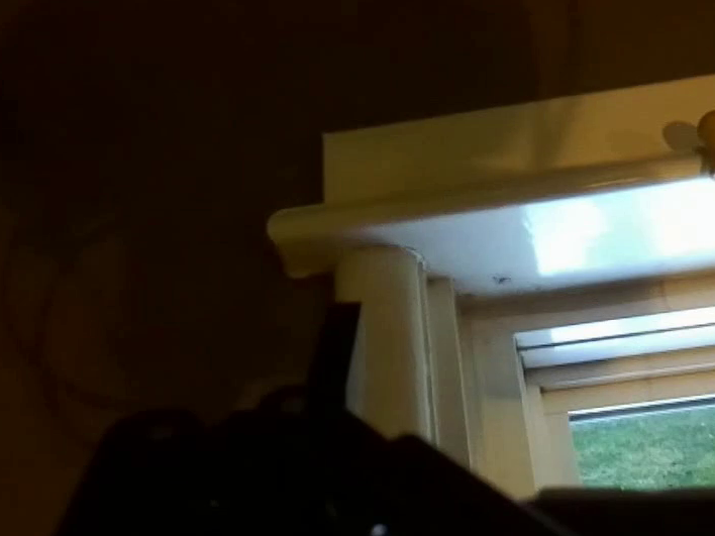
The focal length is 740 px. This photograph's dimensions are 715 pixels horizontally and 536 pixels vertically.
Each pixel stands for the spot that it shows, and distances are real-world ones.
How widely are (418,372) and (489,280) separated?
0.086m

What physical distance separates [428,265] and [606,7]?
8.35 inches

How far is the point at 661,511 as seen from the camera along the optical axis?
0.301 feet

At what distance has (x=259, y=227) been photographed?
41.8 cm

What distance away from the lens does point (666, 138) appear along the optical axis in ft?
1.131

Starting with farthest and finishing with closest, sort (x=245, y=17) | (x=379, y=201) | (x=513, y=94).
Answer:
(x=245, y=17) > (x=513, y=94) > (x=379, y=201)

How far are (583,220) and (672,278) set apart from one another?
8.7 centimetres

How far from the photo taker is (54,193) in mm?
469

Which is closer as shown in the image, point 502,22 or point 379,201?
point 379,201

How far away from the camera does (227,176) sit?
0.441m

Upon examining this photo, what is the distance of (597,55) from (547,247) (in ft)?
0.452

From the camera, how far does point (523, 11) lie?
459 mm

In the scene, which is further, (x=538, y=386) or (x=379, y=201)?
(x=538, y=386)

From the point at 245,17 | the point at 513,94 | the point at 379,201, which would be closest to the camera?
the point at 379,201

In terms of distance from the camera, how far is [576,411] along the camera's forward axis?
1.457 feet

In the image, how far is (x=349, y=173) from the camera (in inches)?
15.53

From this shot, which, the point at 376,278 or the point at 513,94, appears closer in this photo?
the point at 376,278

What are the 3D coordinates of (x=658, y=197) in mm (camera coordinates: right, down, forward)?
(143, -33, 339)

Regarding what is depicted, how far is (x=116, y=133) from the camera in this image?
1.565 ft

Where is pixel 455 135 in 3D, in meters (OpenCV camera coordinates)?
(0.053, -0.071, 0.391)

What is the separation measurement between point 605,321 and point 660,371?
0.064m

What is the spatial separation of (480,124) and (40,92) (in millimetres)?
303

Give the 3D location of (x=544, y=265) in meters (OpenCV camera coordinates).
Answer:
(0.100, -0.001, 0.389)
